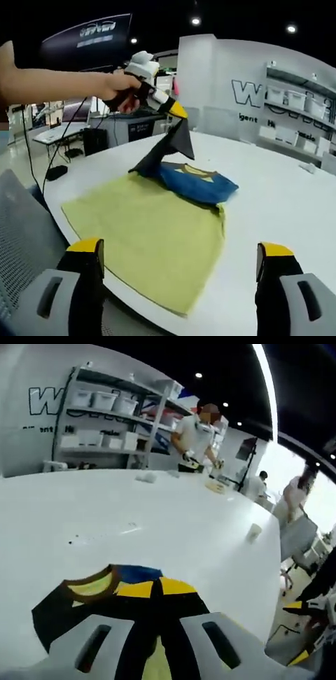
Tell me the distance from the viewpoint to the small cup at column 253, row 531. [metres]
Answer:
0.68
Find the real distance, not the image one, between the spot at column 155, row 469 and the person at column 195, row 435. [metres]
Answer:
0.65
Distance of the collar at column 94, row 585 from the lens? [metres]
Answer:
0.26
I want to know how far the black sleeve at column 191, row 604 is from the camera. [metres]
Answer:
0.07
